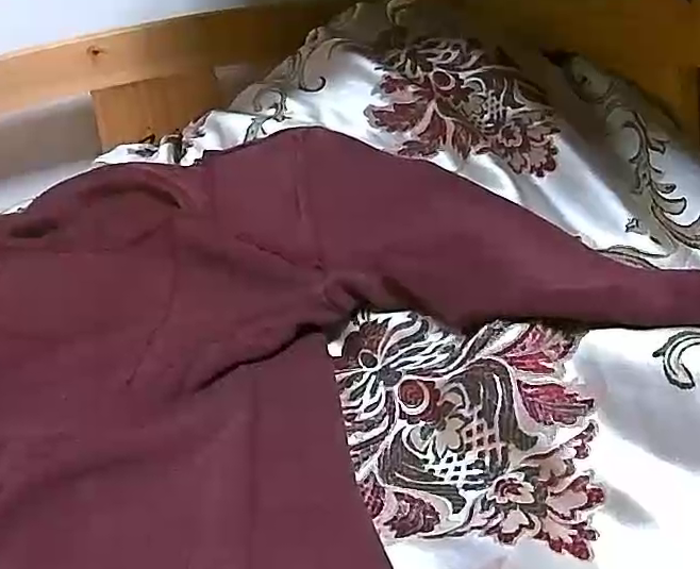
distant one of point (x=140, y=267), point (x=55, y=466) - point (x=140, y=267)
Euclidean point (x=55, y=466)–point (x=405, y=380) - 17.0 centimetres
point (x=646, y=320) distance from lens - 31.1 centimetres
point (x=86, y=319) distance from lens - 47.4 centimetres
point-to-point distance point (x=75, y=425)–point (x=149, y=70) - 45.0 centimetres
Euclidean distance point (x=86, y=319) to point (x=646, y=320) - 32.9 centimetres
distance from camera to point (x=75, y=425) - 37.8 centimetres
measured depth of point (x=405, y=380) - 37.6 centimetres
